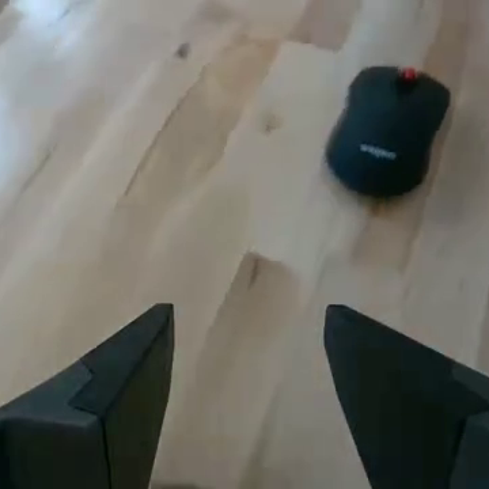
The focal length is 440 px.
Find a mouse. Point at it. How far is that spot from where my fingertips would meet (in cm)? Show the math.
Where the fingertips would meet: pixel (249, 325), depth ≈ 11.0 cm
Mouse: pixel (378, 150), depth ≈ 24.7 cm
Ahead = object depth − fingertip depth = 24.7 − 11.0 = 13.7 cm
Right of the fingertips ≈ 8.6 cm
Down from the fingertips ≈ -7.4 cm
Distance = √(ahead² + right² + down²) = √(13.7² + 8.6² + (-7.4)²) = 17.8 cm
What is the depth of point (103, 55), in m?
0.348
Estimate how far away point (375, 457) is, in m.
0.083
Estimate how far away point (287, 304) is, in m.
0.247
